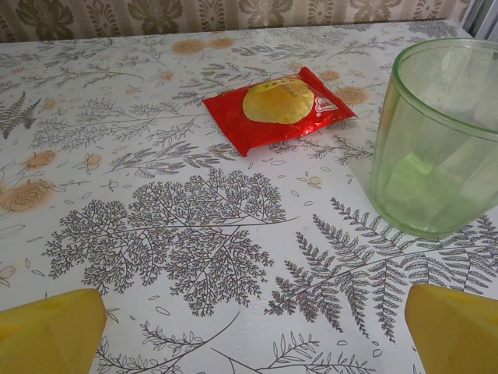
In a list sorted by decreasing x-coordinate, would an object exactly at the image centre come before or after the green cup? Answer in JSON.
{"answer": "after"}
Which way, right or left in the image, would the red packet at (280, 110) be shoved if the green cup were pushed straight into it? Answer in JSON.
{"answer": "left"}
If the green cup were put where the red packet at (280, 110) is and the red packet at (280, 110) where the green cup is, would the red packet at (280, 110) be moving toward the camera? Answer in JSON.
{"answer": "yes"}
